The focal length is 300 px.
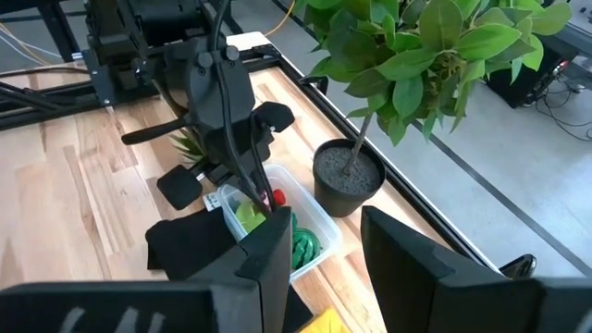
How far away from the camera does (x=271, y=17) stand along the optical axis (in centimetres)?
291.3

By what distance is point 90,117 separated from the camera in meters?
0.60

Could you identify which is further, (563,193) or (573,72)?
(573,72)

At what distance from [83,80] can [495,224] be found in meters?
2.05

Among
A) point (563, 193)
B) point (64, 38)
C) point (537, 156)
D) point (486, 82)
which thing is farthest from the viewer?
point (486, 82)

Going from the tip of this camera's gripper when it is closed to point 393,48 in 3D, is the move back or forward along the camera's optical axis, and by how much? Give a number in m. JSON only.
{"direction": "forward", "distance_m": 0.111}

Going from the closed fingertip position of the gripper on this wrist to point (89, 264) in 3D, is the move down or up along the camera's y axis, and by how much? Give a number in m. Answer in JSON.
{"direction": "down", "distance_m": 0.121}

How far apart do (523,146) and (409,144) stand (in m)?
0.98

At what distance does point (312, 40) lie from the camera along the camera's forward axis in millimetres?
2748

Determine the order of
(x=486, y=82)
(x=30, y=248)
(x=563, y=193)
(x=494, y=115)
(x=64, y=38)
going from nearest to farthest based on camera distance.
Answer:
(x=30, y=248), (x=64, y=38), (x=563, y=193), (x=494, y=115), (x=486, y=82)

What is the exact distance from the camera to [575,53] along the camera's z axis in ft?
8.11

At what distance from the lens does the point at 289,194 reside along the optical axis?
48.9 centimetres

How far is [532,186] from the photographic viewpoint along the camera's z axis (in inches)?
80.34

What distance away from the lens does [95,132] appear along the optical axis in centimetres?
57.6

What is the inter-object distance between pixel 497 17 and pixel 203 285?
9.77 inches

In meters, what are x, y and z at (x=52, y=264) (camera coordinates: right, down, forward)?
(-0.350, 0.137, 0.416)

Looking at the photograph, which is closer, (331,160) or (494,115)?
(331,160)

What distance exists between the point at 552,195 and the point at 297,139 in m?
2.20

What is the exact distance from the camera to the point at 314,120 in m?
0.70

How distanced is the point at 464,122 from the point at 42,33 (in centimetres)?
322.1

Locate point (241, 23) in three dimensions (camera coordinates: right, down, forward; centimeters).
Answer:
(-55.0, -130.9, 273.3)

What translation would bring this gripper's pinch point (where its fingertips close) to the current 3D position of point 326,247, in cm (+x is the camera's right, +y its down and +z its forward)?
(2.5, 10.1, 33.3)

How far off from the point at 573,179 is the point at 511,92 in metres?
0.94

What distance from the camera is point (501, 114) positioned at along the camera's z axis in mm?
2569

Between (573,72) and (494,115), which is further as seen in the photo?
(573,72)

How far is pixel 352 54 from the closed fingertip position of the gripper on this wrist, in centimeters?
17.8

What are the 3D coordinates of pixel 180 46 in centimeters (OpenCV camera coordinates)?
(-10.7, -10.6, 26.4)
